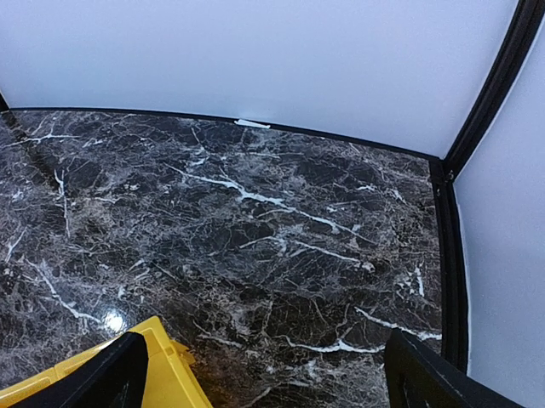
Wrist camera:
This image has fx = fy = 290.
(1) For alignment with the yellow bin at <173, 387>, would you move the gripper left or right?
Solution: Left.
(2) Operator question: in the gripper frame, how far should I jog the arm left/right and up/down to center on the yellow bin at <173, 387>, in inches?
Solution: 2.9 in to the left; 5.2 in down.
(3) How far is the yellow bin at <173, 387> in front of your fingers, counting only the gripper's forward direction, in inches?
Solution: 2.1 in.
